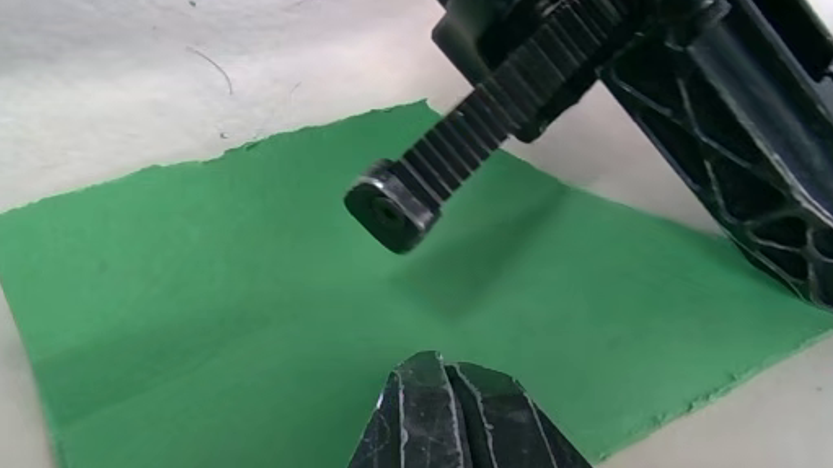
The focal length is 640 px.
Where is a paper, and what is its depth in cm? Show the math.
Location: (214, 322)
Edges: (59, 460), (736, 253)
Size in the image = √((736 - 59)² + (460 - 253)²) = 708 px
Actual size ≈ 12.9 cm
Distance from the camera = focal length × actual size / size in the image = 640 × 12.9 / 708 = 11.7 cm
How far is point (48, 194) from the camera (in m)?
0.12
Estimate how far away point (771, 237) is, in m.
0.12
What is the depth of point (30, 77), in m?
0.14
